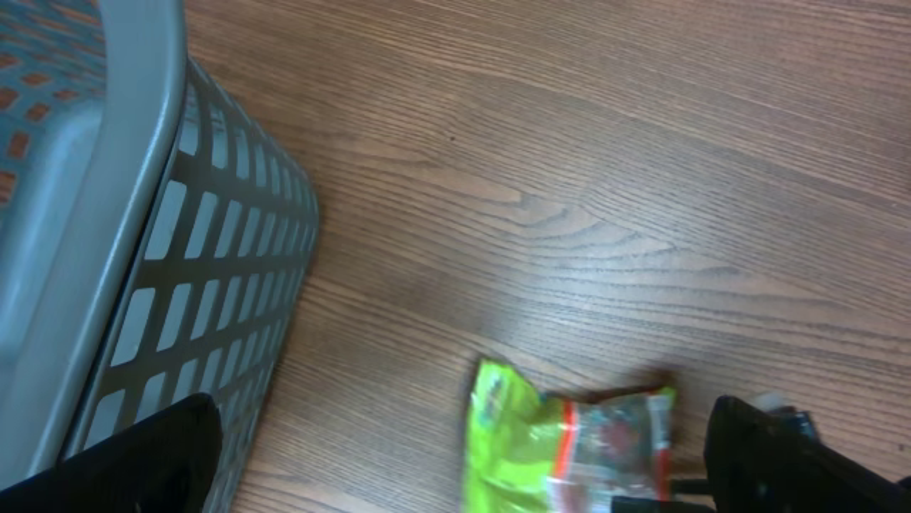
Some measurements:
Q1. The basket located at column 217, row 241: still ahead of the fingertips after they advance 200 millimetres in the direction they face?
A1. No

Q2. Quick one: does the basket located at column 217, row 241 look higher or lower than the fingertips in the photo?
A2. Higher

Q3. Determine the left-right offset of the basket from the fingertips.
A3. 99 millimetres to the left

